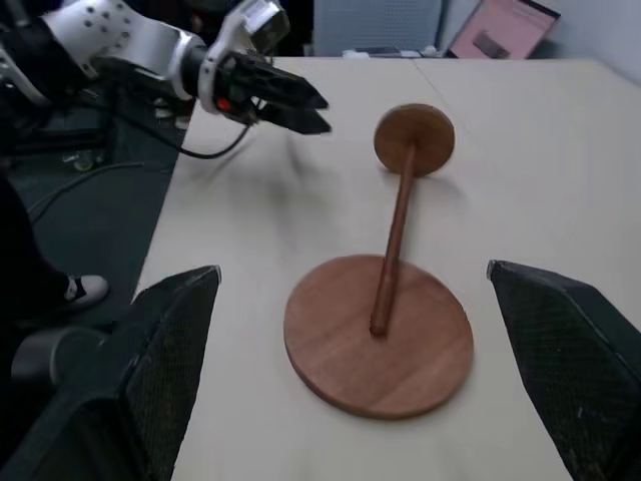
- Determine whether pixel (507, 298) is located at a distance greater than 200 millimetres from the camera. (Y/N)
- N
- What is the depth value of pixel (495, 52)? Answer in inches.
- 44.7 inches
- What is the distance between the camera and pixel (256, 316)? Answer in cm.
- 29.9 centimetres
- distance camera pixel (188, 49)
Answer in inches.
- 13.6 inches
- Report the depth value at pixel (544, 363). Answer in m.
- 0.079 metres
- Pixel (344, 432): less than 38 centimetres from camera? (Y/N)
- Y
